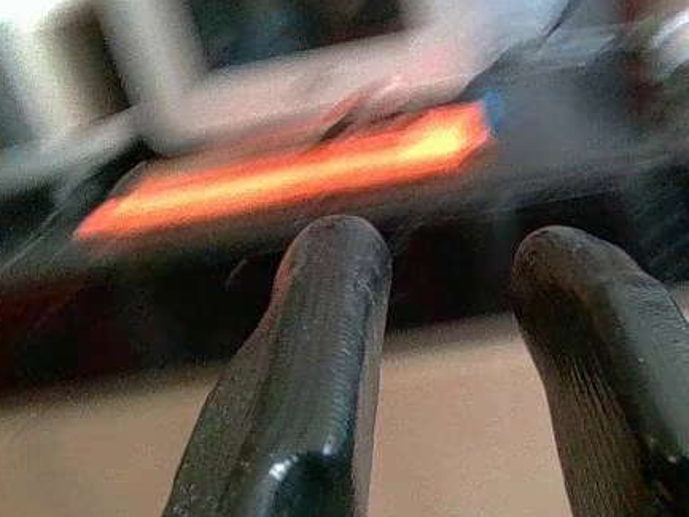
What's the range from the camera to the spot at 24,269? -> 47.3 centimeters
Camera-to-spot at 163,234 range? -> 46.5 centimeters
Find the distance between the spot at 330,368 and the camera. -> 6.3 centimeters
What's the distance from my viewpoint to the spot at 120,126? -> 62.9 centimeters
